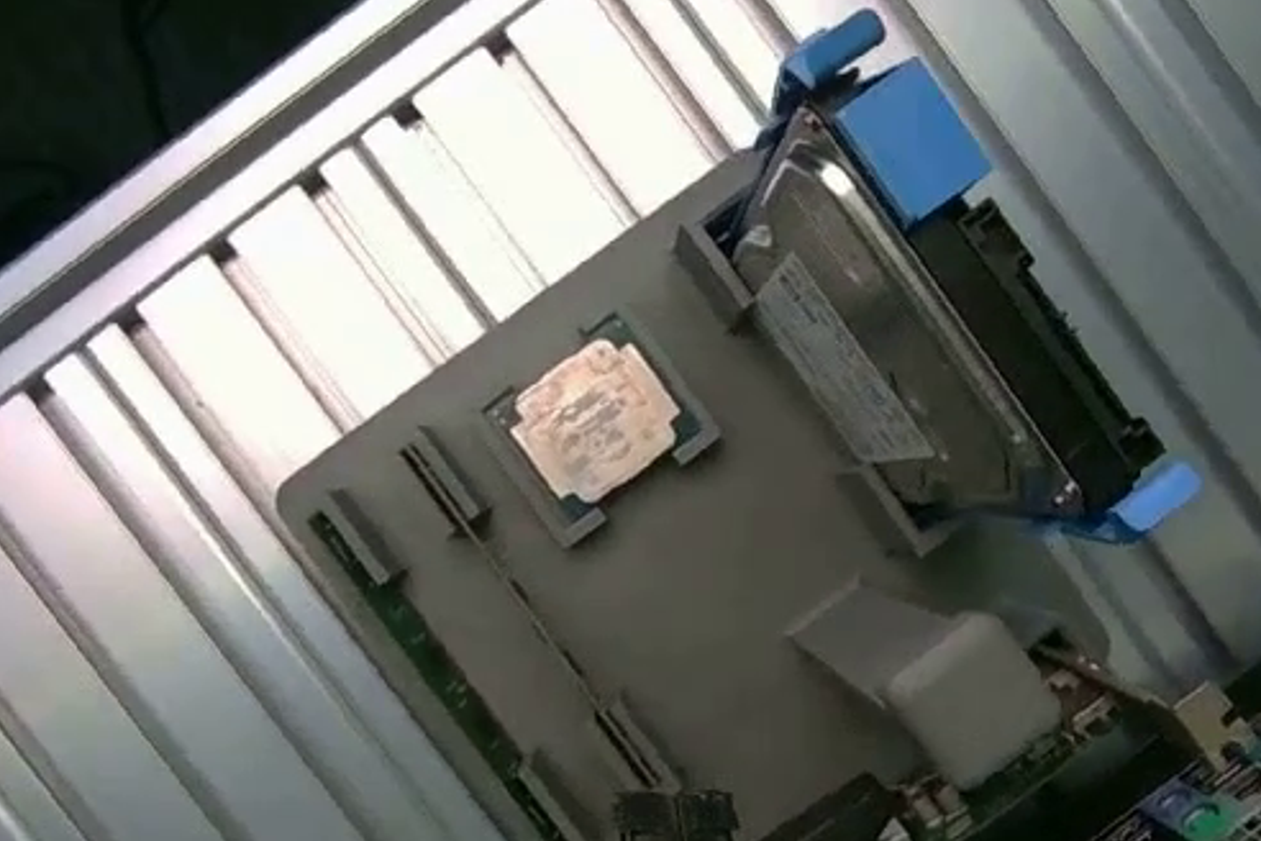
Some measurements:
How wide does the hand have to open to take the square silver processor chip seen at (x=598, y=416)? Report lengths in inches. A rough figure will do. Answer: The square silver processor chip seen at (x=598, y=416): about 2 inches.
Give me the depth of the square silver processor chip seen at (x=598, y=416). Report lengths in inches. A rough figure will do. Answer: Estimated at 13 inches.
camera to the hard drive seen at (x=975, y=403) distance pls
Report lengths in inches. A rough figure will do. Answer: Close to 8 inches.
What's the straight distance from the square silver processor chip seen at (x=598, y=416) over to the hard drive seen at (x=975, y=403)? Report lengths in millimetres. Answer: About 148 millimetres.
